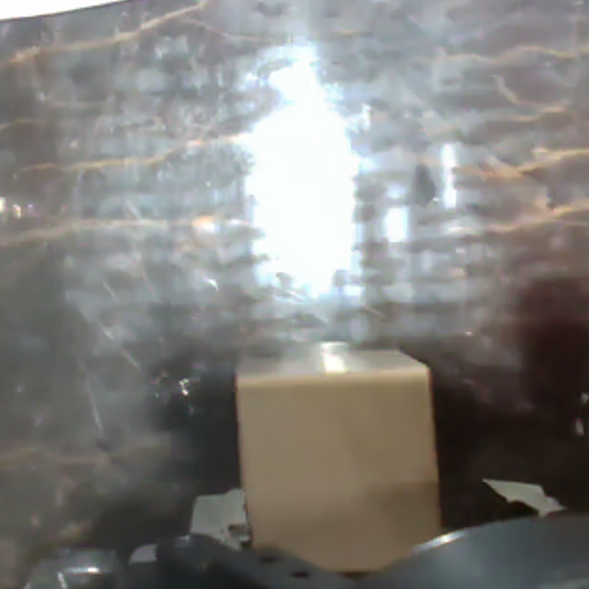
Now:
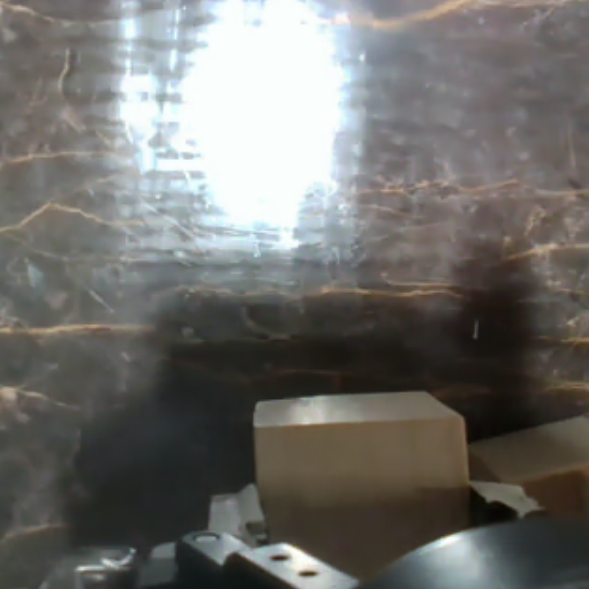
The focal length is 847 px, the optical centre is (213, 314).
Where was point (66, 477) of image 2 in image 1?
out of view
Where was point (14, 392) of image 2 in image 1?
out of view
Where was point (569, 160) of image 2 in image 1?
out of view
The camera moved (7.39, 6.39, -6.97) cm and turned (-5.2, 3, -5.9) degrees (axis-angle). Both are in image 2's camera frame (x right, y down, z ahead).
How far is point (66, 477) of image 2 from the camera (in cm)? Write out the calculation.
Match in image 1: out of view, so can't triangulate
Depth by eye ≈ 34.2 cm
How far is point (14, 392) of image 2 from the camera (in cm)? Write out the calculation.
Match in image 1: out of view, so can't triangulate
Depth by eye ≈ 33.7 cm
